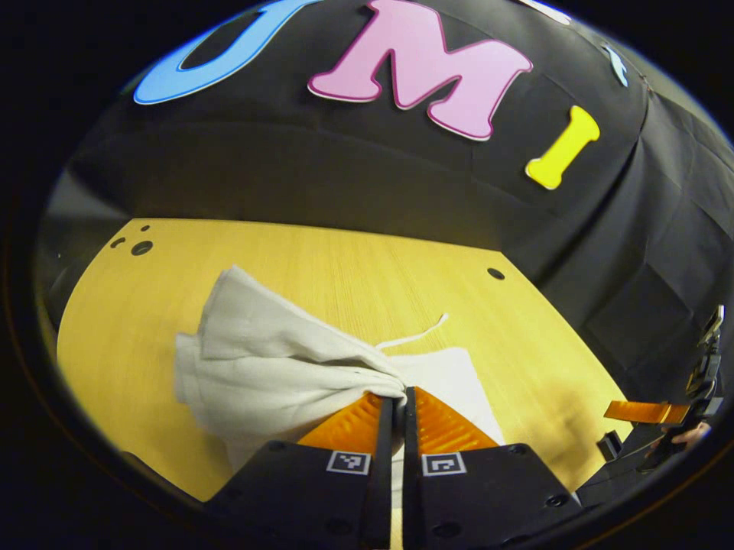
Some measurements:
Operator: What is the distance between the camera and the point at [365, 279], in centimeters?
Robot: 44.1 centimeters.
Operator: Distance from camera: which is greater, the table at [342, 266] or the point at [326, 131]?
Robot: It would be the table at [342, 266].
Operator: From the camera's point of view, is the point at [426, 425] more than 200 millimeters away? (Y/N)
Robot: N
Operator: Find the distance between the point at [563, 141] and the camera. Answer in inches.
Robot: Somewhere near 13.9 inches.
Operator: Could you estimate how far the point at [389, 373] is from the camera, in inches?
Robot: About 5.4 inches.
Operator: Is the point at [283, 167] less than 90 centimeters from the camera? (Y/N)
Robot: Y
